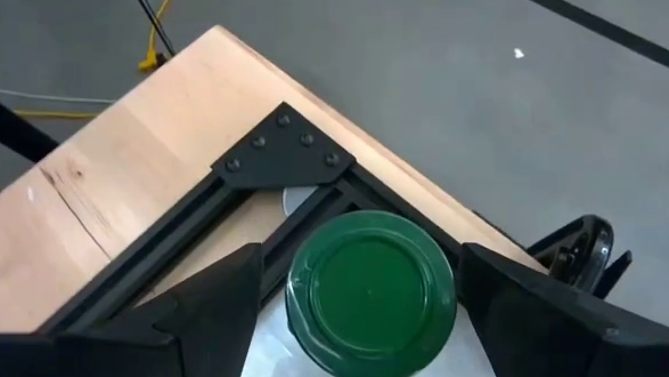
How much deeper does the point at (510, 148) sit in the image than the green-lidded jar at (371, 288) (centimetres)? 94
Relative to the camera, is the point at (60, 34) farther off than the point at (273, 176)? Yep
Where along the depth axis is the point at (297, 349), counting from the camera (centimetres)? 20
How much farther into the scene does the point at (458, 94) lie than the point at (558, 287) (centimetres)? 105
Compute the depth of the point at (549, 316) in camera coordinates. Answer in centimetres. 7
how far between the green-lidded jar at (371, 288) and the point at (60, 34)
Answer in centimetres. 156
